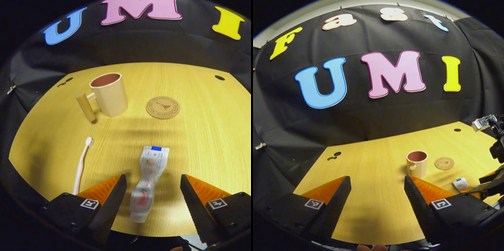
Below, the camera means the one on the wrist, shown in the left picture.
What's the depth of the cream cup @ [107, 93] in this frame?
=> 23 cm
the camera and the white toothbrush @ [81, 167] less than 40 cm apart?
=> yes
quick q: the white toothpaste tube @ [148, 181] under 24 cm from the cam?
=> yes
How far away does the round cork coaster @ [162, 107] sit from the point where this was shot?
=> 27 cm
